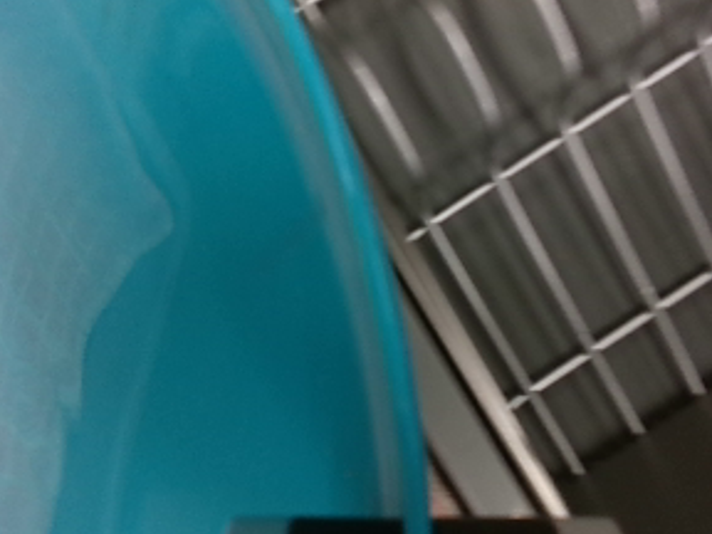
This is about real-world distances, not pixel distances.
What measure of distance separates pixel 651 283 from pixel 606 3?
4.55 inches

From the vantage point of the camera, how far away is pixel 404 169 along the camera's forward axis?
297mm

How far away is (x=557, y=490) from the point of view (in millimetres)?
318

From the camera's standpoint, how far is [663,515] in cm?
27.6

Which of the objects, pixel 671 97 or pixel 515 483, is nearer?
pixel 515 483

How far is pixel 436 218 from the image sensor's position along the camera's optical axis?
0.989 feet

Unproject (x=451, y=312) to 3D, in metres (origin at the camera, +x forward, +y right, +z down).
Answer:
(0.224, 0.028, 0.014)

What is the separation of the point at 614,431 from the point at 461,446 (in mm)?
126

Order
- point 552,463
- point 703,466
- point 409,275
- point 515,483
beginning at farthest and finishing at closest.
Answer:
point 552,463 > point 703,466 > point 515,483 > point 409,275

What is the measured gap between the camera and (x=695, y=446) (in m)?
0.301

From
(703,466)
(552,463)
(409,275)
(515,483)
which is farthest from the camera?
(552,463)

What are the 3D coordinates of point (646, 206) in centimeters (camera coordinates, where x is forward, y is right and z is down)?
(31.5, 12.0, -2.5)

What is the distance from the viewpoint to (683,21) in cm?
30.1

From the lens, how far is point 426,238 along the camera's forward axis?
11.86 inches

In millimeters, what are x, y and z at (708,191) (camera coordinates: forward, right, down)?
(317, 147, -31)

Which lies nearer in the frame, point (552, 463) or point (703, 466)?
point (703, 466)

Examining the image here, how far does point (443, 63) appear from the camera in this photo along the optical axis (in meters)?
0.293

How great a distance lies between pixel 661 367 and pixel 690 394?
0.63 inches

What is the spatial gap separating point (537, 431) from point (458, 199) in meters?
0.105

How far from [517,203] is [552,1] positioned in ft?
0.259

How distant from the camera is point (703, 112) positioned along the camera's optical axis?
1.017ft

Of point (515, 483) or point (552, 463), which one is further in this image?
point (552, 463)

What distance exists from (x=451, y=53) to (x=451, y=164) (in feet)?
0.140
